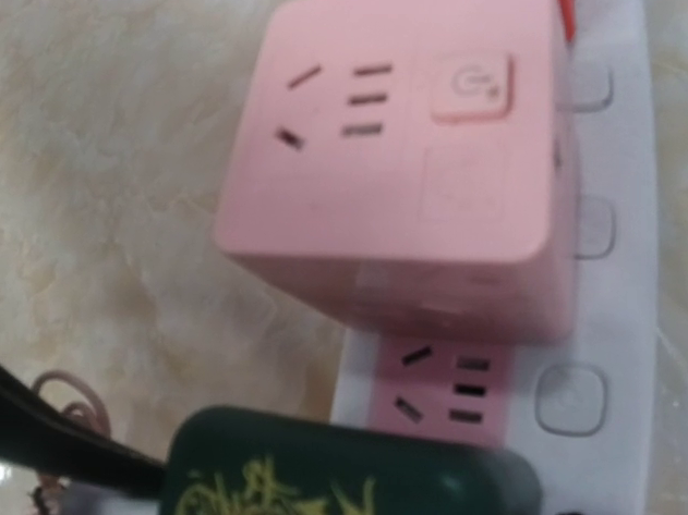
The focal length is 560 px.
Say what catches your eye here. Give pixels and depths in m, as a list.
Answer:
- socket (617, 247): 0.126 m

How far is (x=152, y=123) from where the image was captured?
0.258 m

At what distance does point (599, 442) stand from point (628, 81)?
0.312 feet

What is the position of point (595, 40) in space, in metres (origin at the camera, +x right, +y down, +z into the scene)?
(0.073, -0.062, 0.146)

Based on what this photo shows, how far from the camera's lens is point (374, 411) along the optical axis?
13.7cm

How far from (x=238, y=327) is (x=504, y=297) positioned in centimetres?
12.6

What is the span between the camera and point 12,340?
0.250m

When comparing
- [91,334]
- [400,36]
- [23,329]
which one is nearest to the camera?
[400,36]

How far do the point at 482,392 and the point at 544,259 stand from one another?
60 millimetres

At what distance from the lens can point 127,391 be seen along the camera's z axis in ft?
0.687

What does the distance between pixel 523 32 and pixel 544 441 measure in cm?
8.7

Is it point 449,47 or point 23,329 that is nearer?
point 449,47

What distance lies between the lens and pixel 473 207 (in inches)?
3.14

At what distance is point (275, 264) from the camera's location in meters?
0.097

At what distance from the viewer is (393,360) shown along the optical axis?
139mm

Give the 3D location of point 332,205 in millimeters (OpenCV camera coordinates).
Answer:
(-2, -9, 90)

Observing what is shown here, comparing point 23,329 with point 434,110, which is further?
point 23,329

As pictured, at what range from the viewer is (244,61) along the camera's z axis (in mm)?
245
